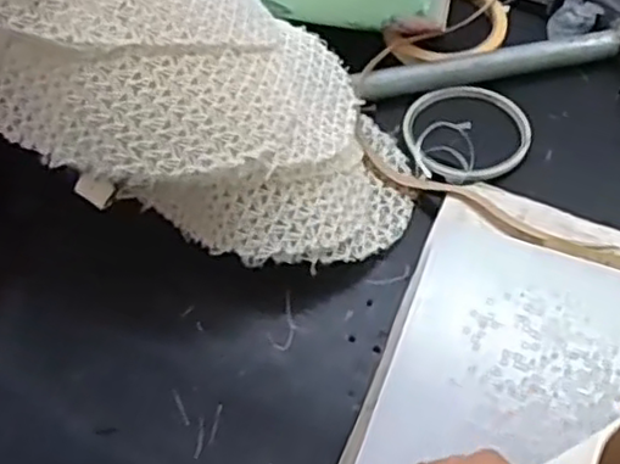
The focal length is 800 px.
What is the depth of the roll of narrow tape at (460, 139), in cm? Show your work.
Opposite edges: (399, 136), (533, 136)
Actual span: about 9.1 cm
Span in the image = 533 - 399 = 134 px
Depth = focal length * actual span / span in the image = 800 * 9.1 / 134 = 54.3 cm
